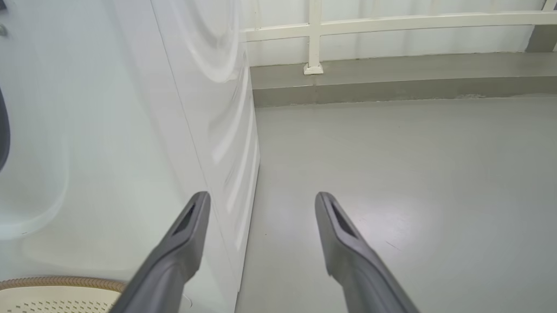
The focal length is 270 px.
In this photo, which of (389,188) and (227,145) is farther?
(389,188)

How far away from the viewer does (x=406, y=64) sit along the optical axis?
0.993 m

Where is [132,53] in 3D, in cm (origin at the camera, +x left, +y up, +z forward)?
(8.8, 6.3, 15.1)

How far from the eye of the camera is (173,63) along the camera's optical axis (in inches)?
7.94

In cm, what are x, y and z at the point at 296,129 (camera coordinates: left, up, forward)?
(-5.5, 8.4, 82.8)

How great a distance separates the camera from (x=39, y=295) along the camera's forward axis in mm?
331

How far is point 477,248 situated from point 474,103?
58.6 cm

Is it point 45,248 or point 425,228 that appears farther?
point 425,228

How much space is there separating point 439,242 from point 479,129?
17.56 inches

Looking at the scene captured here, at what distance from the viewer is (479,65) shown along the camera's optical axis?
949mm

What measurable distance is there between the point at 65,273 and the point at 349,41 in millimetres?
1057

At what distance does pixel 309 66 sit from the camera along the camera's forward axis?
946mm

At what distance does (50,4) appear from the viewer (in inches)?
5.06

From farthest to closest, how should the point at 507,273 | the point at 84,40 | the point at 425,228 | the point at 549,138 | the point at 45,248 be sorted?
the point at 549,138 → the point at 425,228 → the point at 507,273 → the point at 45,248 → the point at 84,40

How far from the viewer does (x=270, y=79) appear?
0.961 meters

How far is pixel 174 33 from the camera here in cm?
20.4

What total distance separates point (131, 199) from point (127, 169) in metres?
0.036

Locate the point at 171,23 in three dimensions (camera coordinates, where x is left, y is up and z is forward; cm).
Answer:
(8.4, 10.5, 19.8)

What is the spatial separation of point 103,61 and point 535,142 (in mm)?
940

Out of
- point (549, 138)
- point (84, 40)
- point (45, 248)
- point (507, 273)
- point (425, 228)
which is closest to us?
point (84, 40)

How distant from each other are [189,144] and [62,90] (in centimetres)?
10.2

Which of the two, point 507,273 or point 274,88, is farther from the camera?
point 274,88

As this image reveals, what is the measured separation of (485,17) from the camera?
866 millimetres
